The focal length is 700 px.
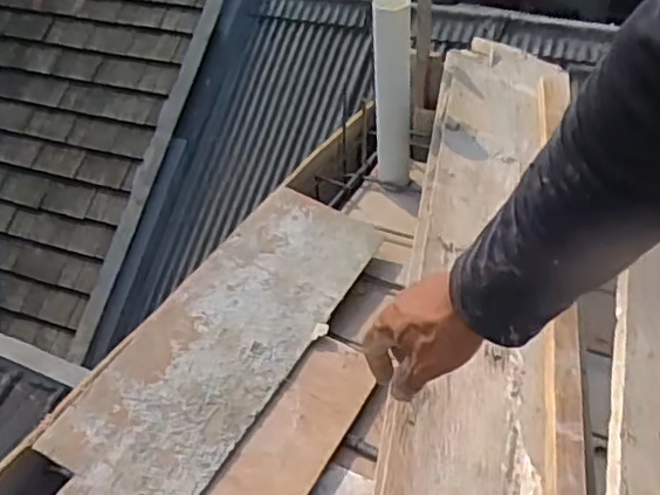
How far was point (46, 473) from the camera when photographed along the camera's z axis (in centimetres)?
89.0

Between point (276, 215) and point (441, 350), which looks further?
point (276, 215)

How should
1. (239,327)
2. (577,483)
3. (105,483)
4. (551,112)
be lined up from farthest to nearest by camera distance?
1. (551,112)
2. (239,327)
3. (105,483)
4. (577,483)

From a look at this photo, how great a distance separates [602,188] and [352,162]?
107.7 centimetres

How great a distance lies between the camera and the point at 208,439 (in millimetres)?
906

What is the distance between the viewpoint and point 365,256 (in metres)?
1.170

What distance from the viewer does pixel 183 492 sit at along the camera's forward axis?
853mm

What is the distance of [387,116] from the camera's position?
4.584 ft

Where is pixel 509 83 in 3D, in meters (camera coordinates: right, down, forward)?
(0.339, -0.309, 1.320)

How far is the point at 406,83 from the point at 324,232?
386mm

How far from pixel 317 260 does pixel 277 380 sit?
0.786 feet

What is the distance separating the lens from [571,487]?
688mm

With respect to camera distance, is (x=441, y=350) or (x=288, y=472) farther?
(x=288, y=472)

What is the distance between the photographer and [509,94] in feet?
4.231

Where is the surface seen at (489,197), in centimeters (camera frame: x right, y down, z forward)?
(24.4, -7.7, 106.4)

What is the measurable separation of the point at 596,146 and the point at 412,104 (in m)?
1.083

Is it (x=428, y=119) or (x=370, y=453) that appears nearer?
(x=370, y=453)

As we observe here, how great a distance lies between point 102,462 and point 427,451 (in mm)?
421

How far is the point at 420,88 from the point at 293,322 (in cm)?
60.9

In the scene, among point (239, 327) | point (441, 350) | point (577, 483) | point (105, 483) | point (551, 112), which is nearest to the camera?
point (441, 350)

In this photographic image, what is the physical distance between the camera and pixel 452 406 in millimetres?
754

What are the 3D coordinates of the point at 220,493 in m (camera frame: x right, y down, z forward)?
(-0.136, 0.305, 0.855)

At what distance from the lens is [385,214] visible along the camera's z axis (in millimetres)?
1295
